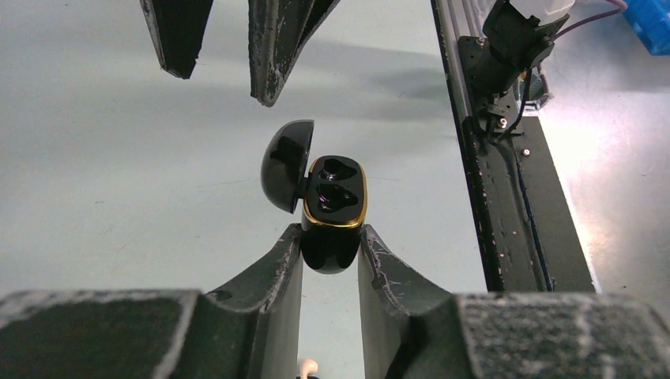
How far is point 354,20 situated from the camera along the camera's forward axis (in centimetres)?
58.5

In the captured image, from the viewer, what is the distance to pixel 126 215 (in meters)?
0.398

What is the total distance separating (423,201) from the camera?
45.0cm

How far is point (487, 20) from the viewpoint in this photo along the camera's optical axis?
1.499ft

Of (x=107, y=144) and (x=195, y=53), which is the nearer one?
(x=195, y=53)

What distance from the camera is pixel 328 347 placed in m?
0.361

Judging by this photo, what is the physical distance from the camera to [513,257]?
0.427 metres

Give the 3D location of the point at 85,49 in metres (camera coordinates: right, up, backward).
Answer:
(-0.371, 0.207, -0.496)

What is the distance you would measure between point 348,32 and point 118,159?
40.0cm

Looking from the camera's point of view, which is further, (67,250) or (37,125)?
(37,125)

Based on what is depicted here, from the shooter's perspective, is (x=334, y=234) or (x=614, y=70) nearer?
(x=334, y=234)

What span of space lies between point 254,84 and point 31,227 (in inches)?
16.37

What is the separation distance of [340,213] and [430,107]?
45.1 cm

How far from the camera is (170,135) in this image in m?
0.450

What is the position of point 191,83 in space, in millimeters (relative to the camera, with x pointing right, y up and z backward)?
(-211, 155, -490)

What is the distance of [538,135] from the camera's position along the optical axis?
1.686ft

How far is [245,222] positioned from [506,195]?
0.347m

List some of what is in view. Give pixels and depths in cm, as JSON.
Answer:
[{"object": "black charging case", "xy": [335, 193], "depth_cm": 12.0}, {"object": "lid", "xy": [287, 162], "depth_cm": 11.8}]
